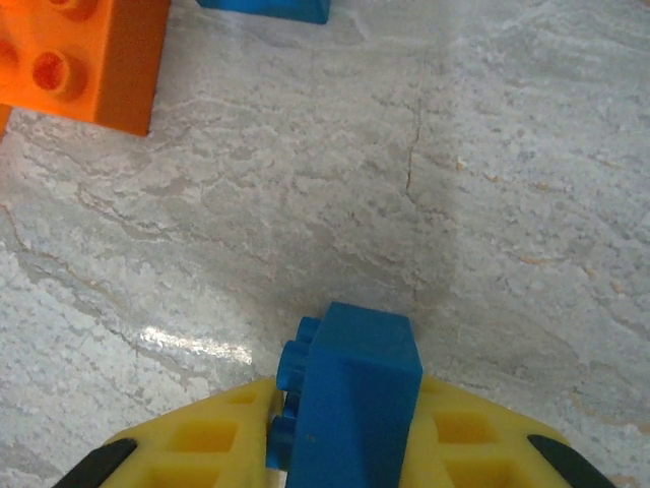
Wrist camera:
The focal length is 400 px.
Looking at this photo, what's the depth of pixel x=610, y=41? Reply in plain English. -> Seen from the camera, pixel x=610, y=41 lies at a depth of 8.4 cm.
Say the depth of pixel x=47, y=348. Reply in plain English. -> The camera is separated from pixel x=47, y=348 by 11.0 cm.
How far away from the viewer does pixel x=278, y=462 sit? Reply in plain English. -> Pixel x=278, y=462 appears at a camera distance of 7.3 cm.
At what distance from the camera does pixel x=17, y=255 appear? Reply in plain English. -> Relative to the camera, pixel x=17, y=255 sits at a depth of 10.8 cm.
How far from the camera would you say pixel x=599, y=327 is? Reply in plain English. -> Pixel x=599, y=327 lies at roughly 9.0 cm from the camera.
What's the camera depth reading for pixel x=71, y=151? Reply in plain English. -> Measured from the camera, pixel x=71, y=151 is 10.3 cm away.
